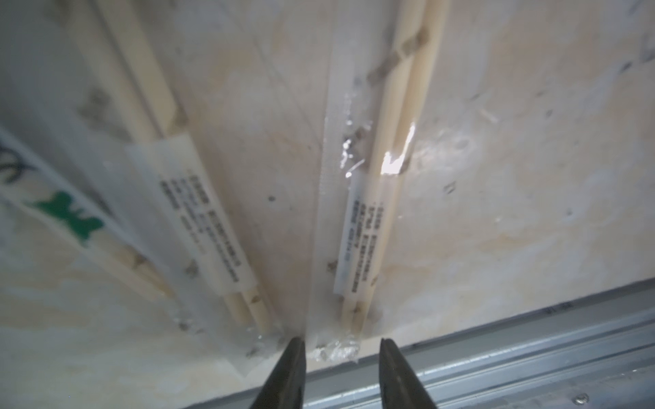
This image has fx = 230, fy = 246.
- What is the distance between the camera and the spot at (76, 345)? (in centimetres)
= 7.3
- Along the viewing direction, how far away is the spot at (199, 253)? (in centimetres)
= 6.4
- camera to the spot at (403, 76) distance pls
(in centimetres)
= 5.0
